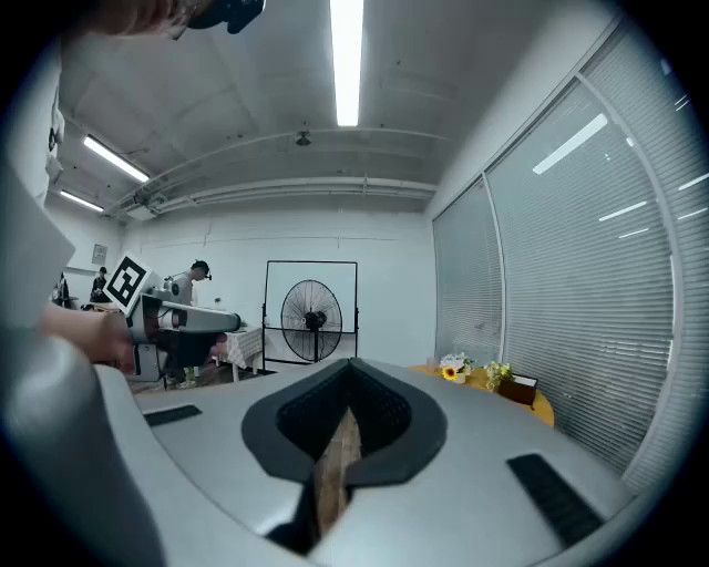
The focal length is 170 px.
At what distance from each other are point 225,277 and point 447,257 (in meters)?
3.476

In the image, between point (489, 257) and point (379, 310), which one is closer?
point (489, 257)

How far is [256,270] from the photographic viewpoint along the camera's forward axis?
255.2 centimetres

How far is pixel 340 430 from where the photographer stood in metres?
1.340

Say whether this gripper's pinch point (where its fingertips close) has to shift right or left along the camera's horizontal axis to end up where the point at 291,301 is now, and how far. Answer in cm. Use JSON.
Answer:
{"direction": "left", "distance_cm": 63.0}

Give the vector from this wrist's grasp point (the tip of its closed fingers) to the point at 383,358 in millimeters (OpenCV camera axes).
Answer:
(490, 1121, 2233)

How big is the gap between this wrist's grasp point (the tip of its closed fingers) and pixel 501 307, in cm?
156.2

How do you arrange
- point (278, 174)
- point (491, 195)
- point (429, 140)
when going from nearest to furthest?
1. point (491, 195)
2. point (429, 140)
3. point (278, 174)

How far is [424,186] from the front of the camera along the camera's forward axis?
2114 millimetres

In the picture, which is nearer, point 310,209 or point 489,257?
point 489,257

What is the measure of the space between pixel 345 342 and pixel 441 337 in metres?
1.344

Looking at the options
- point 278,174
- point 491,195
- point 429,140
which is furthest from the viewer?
point 278,174

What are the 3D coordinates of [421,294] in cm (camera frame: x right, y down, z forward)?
(106.7, 22.3, 244.1)

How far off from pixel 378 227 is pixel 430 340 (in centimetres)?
193.4

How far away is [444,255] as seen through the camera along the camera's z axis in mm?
2039

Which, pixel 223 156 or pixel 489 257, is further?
pixel 223 156

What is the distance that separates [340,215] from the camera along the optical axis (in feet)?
8.780

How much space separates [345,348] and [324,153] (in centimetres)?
323.4

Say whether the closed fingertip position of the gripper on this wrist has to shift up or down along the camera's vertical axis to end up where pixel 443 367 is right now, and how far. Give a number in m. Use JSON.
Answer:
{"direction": "down", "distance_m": 0.525}

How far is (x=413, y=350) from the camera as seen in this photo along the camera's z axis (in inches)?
91.58

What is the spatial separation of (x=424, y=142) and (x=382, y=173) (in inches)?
33.97

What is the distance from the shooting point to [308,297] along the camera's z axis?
172.7 centimetres

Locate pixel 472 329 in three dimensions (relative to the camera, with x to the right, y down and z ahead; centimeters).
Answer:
(120.2, 49.8, 142.2)

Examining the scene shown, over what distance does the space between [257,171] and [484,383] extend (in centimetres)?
404.5

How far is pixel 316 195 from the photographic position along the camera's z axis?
2.740m

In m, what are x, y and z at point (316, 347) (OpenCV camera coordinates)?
(-0.370, 0.718, 1.687)

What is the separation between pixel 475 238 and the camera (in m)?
1.415
